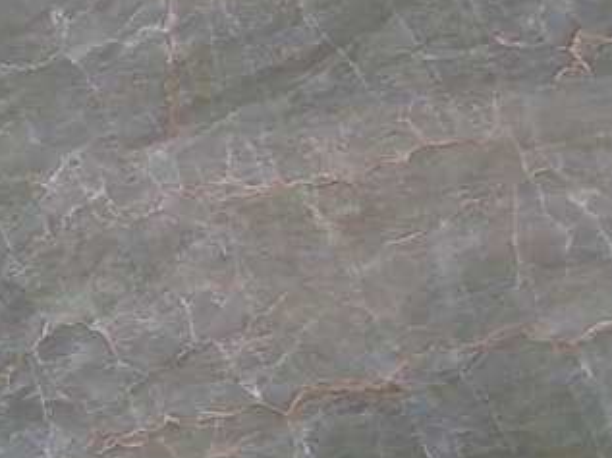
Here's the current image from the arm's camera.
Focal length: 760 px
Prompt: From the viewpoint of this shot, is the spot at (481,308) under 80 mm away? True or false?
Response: False

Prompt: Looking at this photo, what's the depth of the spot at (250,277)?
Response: 201 mm

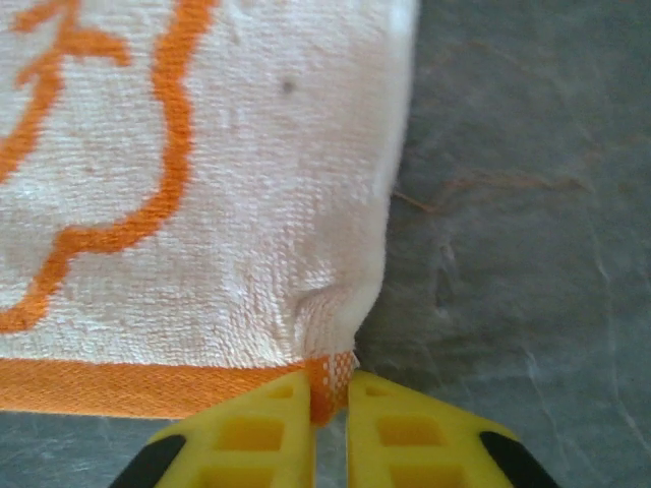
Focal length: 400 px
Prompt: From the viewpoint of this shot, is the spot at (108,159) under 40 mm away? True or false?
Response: False

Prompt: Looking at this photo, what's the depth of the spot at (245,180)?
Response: 86 mm

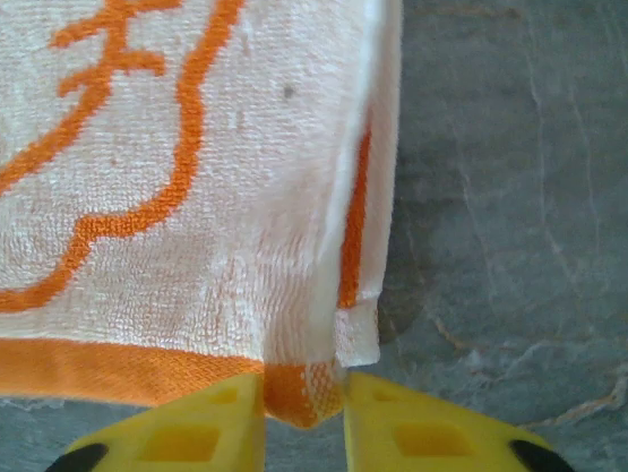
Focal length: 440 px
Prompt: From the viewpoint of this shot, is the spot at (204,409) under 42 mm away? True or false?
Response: False

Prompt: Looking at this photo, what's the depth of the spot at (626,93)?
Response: 97 mm

